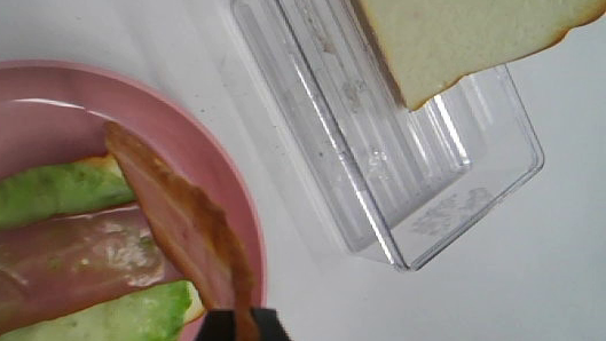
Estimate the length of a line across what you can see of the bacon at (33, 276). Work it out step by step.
Actual size ≈ 4.1 cm
Opposite edges: (22, 227), (43, 319)
Size in pixels = √((43 − 22)² + (319 − 227)²) = 94 px
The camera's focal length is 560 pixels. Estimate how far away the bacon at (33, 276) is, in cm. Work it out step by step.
Depth = focal length × actual size / size in pixels = 560 × 4.1 / 94 = 24.4 cm
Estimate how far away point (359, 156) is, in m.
0.362
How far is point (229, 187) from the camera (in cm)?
29.5
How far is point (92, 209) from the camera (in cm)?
26.0
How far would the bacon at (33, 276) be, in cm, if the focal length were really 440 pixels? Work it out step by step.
Depth = focal length × actual size / size in pixels = 440 × 4.1 / 94 = 19.2 cm
